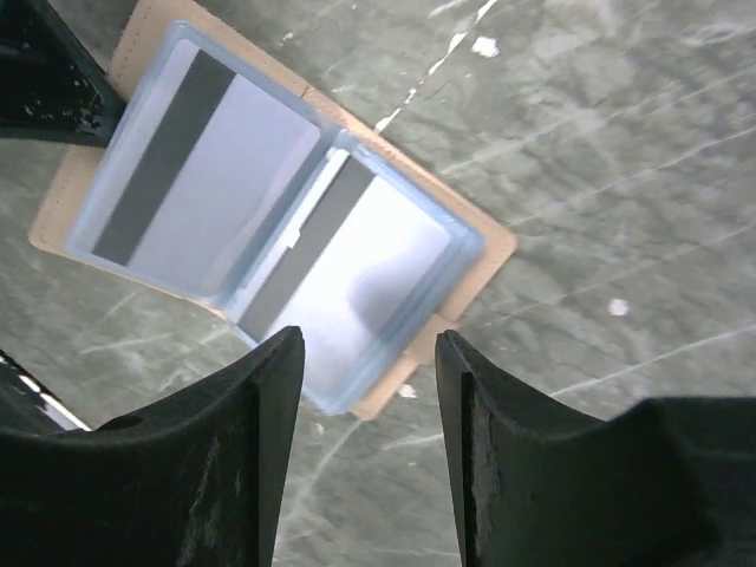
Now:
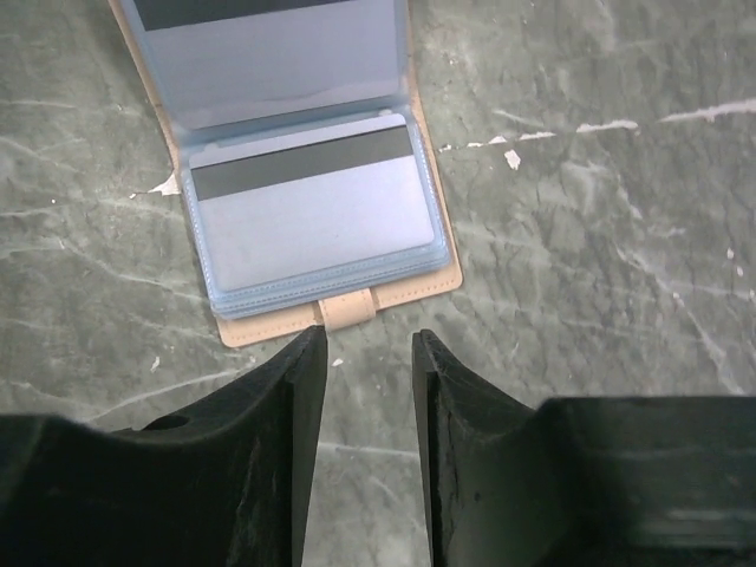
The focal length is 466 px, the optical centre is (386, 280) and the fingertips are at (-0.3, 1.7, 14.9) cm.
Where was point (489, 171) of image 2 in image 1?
[470, 80]
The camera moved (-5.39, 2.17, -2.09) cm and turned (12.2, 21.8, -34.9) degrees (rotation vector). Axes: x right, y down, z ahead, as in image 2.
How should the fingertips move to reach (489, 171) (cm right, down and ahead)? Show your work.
In image 1: (470, 80)
Lens distortion: small
Without the rotation = (470, 80) rotated by (-12.2, -21.8, 34.9) degrees = (364, 214)
Disparity in x = 364 - 489 = -125 px
Pixels from centre = 364 - 386 = -22 px
Depth = (focal length × move right - pixels from centre × move ahead) / disparity = (466 × (-5.39) - (-22) × (-2.09)) / (-125) = (-2511.74 - 45.98) / (-125) = -2557.72 / (-125) = 20.5 cm
Right of the camera = (x - centre x) × depth / focal length = (489 - 386) × 20.5 / 466 = 4.5 cm
Down from the camera = (y - centre y) × depth / focal length = (171 - 280) × 20.5 / 466 = -4.8 cm
From the fingertips = (right, down, depth) - fingertips = (4.5, -4.8, 20.5) - (-0.3, 1.7, 14.9) = (4.8, -6.5, 5.6) cm
Between the fingers? no
